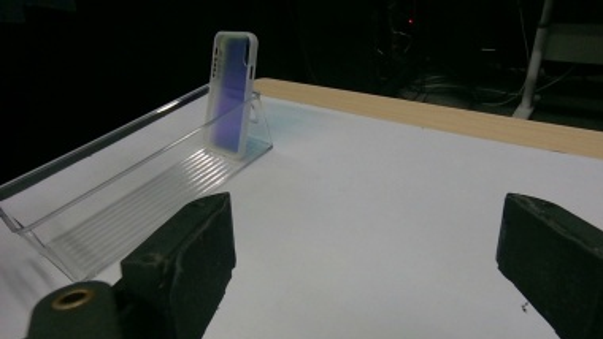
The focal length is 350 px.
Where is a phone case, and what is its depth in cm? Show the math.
Position in the image: (234, 45)
Edges: (224, 154), (237, 32)
Size in pixels = √((237 − 224)² + (154 − 32)²) = 123 px
Real size ≈ 14.6 cm
Depth = focal length × real size ÷ size in pixels = 350 × 14.6 ÷ 123 = 41.5 cm
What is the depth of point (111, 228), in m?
0.355
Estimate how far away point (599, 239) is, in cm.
6.7
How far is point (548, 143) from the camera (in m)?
0.396
